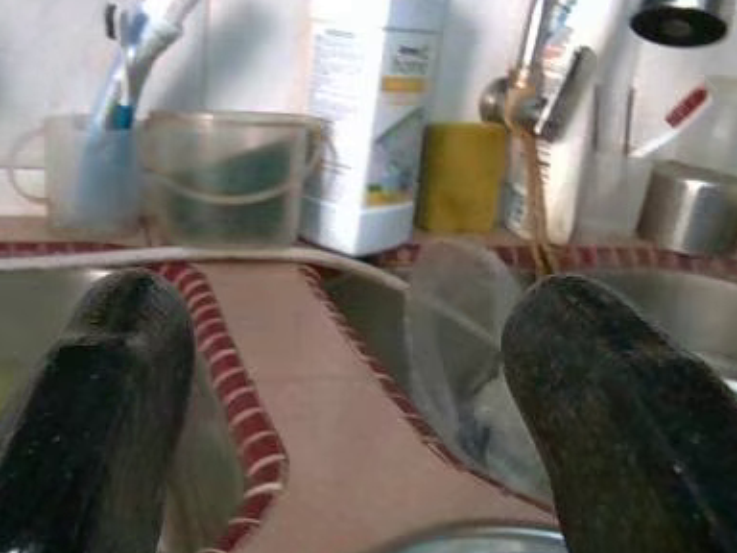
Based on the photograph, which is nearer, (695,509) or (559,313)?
(695,509)

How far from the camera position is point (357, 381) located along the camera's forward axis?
1.255 ft

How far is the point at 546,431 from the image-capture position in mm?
97

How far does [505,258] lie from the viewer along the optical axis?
0.628m

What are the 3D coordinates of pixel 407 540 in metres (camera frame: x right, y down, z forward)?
(0.011, 0.074, 0.222)

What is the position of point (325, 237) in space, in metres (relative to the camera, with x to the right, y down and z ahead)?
(-0.032, -0.029, 0.559)

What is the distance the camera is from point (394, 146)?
0.547 metres

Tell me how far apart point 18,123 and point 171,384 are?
1.701 feet

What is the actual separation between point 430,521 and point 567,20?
1.490 ft

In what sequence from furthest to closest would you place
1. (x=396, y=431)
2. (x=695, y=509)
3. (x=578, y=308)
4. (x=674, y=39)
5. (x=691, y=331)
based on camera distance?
1. (x=691, y=331)
2. (x=674, y=39)
3. (x=396, y=431)
4. (x=578, y=308)
5. (x=695, y=509)

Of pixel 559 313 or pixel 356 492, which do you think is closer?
pixel 559 313

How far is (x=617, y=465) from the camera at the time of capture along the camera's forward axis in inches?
3.04

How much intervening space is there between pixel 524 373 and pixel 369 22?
0.445 meters

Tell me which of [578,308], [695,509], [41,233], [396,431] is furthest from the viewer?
[41,233]

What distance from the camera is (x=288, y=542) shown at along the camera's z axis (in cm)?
26.1

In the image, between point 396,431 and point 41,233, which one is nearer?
point 396,431

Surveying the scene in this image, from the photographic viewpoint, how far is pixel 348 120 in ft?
1.746

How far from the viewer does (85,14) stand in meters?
0.529

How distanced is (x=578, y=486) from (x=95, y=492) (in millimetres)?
52

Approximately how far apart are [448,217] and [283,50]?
19.0 centimetres

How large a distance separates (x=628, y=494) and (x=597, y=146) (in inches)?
24.22

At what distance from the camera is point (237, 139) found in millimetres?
492

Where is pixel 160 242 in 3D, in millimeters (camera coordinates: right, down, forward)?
(-143, -23, 521)
